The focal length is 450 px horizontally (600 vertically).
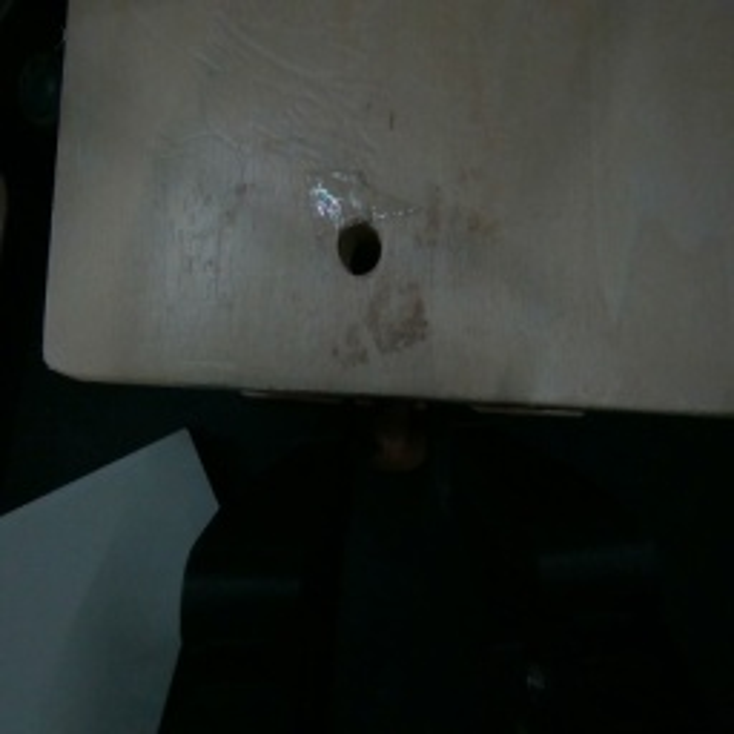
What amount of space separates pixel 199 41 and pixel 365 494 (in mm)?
142

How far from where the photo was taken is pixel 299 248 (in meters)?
0.102

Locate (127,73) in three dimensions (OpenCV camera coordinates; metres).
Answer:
(-0.061, -0.056, 0.113)

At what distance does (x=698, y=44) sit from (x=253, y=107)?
96 millimetres

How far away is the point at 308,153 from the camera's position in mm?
103

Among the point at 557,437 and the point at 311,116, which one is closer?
the point at 311,116

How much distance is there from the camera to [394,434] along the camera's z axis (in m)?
0.135

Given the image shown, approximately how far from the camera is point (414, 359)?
0.096 metres

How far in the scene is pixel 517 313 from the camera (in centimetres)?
9.3

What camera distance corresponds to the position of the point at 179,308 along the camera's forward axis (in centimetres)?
10.6

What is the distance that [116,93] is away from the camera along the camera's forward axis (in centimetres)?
11.3

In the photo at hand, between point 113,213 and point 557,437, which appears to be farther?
point 557,437

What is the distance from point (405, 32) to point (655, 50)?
0.171 feet

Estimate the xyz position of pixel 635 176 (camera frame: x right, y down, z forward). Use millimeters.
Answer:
(55, -29, 91)

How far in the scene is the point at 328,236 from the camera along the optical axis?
10.1 centimetres

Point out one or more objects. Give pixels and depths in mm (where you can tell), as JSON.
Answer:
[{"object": "tan panel", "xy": [374, 176], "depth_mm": 100}, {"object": "tiny knob", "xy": [388, 445]}]

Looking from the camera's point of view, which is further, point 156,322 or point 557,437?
point 557,437

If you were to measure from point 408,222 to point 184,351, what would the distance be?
56 millimetres
